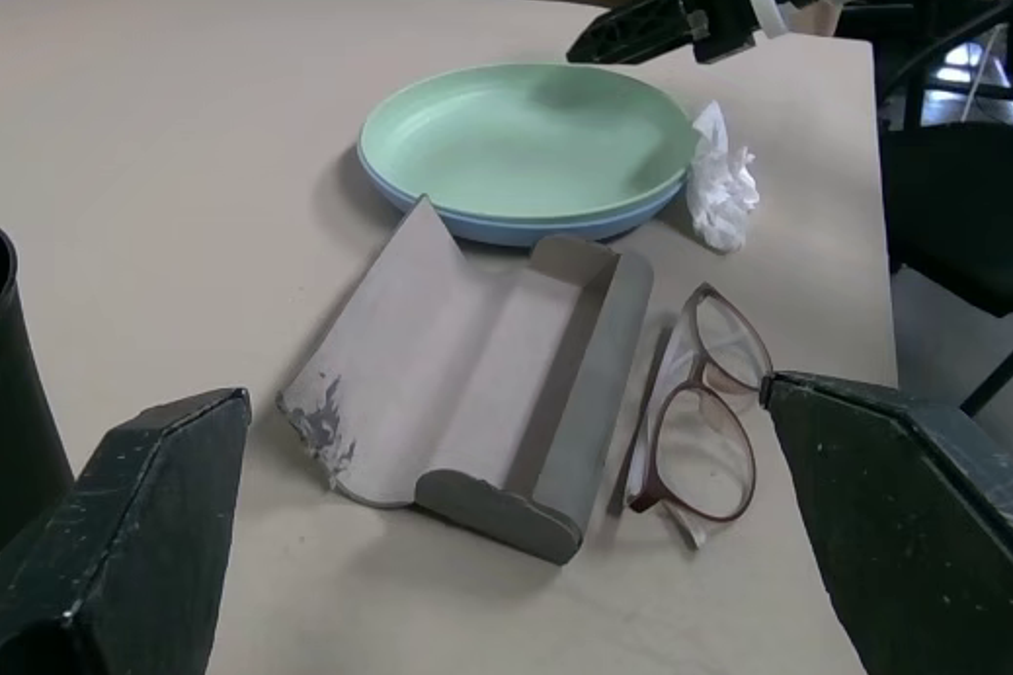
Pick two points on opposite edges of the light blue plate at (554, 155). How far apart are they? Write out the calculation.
Real size ≈ 18.0 cm
Opposite edges: (358, 155), (689, 155)
Size in the image = 689 - 358 = 331 px
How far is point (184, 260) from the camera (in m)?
0.377
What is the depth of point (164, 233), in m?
0.395
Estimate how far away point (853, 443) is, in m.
0.083
